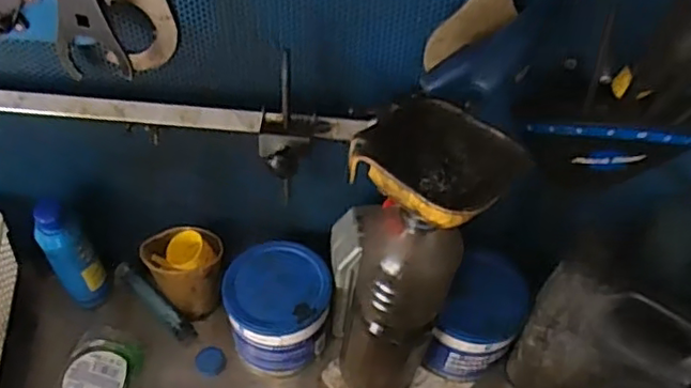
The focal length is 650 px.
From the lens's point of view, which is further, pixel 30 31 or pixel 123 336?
pixel 123 336

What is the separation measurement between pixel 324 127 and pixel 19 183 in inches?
13.26

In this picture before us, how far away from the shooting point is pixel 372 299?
529 millimetres

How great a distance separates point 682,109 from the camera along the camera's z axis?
1.545ft

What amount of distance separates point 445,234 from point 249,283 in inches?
8.49

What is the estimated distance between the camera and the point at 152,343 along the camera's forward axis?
2.250 ft

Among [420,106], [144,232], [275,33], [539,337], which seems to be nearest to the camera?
[420,106]

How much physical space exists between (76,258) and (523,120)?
17.09 inches

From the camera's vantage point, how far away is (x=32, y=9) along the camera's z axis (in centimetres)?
48.1

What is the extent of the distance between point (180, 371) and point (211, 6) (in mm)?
371

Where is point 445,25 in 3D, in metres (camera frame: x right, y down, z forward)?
(0.070, -0.120, 0.481)

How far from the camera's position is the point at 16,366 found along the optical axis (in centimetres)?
66.0

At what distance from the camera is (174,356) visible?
0.672 m

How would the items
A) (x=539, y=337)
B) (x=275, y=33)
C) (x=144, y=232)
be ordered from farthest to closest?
(x=144, y=232), (x=539, y=337), (x=275, y=33)

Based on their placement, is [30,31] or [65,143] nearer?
[30,31]

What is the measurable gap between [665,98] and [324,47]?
9.51 inches

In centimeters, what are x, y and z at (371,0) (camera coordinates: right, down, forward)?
(1.8, -14.3, 49.6)

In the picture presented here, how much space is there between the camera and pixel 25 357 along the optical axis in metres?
0.665

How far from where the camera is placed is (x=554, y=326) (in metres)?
0.573

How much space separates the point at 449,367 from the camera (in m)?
0.637

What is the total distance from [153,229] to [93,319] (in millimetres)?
130

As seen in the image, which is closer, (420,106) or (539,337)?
(420,106)

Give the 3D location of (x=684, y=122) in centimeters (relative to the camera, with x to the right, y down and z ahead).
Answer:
(23.5, -4.9, 48.4)
